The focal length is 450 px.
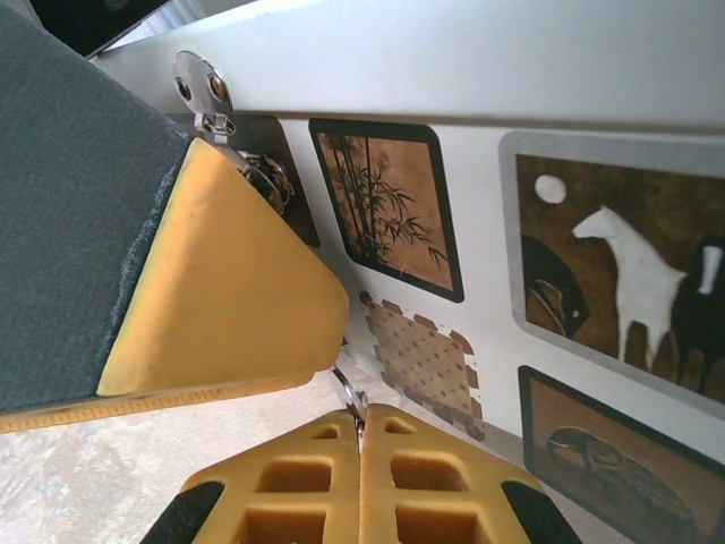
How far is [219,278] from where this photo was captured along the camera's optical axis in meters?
0.06

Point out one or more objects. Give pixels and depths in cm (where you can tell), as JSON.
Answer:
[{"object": "yellow-and-grey wedge", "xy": [215, 283], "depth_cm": 6.0}, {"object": "key", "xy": [352, 397]}]

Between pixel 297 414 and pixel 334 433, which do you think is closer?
pixel 334 433

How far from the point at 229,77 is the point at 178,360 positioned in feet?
0.15

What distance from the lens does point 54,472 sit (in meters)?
0.23

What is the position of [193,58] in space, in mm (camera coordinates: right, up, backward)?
(-29, 36, -76)

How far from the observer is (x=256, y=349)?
66 millimetres

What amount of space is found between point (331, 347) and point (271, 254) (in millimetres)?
23

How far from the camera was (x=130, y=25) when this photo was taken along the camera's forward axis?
0.12 metres

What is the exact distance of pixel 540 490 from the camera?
62 mm

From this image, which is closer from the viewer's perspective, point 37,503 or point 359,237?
point 359,237

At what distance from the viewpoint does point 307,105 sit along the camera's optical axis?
0.222ft

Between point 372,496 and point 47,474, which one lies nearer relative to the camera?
point 372,496

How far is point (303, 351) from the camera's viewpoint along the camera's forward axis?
0.07 meters

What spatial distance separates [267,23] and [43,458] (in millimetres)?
272

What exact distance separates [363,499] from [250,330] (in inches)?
1.11

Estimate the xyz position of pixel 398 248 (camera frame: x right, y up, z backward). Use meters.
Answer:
(0.006, 0.003, -0.075)

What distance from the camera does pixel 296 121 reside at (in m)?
0.07
